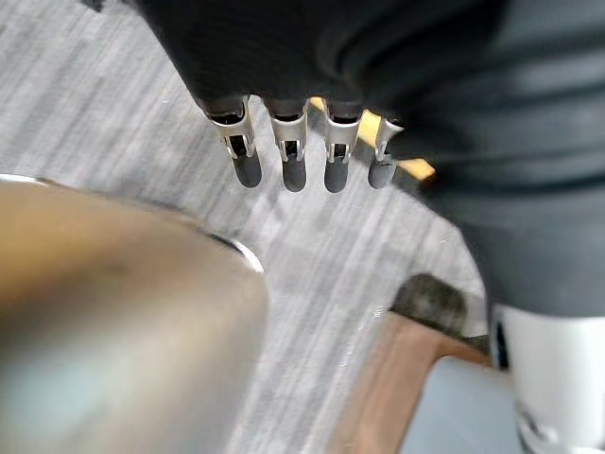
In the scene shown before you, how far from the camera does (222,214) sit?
54.4cm

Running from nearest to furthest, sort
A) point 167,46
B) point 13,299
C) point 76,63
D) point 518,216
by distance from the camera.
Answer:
point 518,216 → point 167,46 → point 13,299 → point 76,63

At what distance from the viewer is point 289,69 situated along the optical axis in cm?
7.2

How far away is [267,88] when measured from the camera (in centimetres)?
8.2

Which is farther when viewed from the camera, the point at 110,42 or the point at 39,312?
the point at 110,42

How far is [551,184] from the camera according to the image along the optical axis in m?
0.049

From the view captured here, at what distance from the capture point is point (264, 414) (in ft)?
1.841

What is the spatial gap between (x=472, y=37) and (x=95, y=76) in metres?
0.697

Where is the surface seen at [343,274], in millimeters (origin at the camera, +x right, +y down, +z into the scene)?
(68, 84, 607)

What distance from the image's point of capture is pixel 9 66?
481 millimetres

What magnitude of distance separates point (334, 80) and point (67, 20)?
729 millimetres

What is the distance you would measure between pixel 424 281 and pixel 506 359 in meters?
0.628

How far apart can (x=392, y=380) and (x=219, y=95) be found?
0.636 metres

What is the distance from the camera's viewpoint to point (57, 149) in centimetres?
50.6

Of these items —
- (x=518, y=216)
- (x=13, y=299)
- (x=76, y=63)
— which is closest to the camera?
(x=518, y=216)

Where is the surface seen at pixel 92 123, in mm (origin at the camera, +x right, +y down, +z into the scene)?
(-406, -205, 527)

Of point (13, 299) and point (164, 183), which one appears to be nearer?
point (13, 299)

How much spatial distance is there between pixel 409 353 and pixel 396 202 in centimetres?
31.8

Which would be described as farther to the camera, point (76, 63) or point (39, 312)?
point (76, 63)

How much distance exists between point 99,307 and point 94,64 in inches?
23.00

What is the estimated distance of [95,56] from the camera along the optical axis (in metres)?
0.529

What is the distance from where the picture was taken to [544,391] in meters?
0.062

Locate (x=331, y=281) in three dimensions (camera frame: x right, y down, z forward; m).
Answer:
(0.041, 0.097, 0.599)
